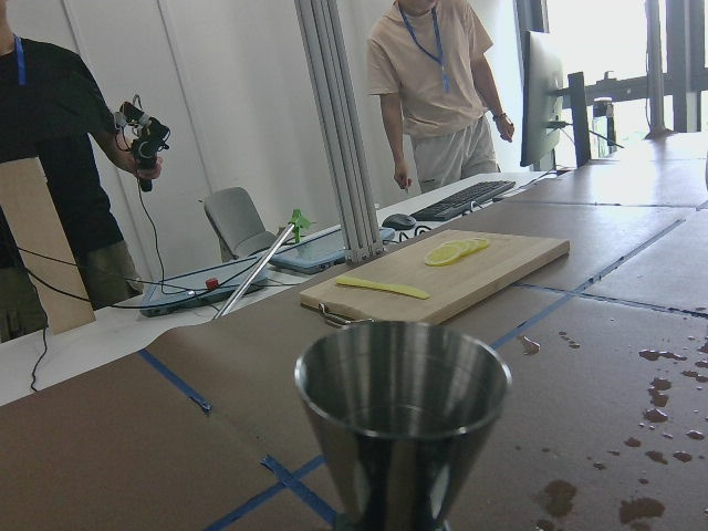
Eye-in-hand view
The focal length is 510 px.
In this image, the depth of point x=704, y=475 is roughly 32 cm.
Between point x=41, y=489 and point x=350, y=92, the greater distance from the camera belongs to point x=350, y=92.
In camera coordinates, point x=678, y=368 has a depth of 43 cm.
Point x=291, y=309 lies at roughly 74 cm from the camera.
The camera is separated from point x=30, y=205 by 110 cm.
